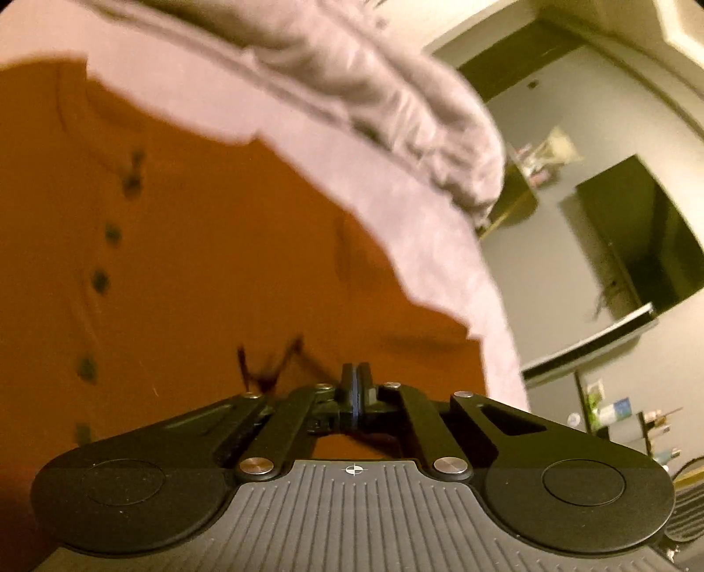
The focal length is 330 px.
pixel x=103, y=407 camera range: 101 millimetres.
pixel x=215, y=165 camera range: 212 millimetres.
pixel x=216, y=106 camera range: 255 millimetres.
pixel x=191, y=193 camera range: 186 millimetres.
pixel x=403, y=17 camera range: 1424 millimetres.
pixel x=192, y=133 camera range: 207 millimetres.
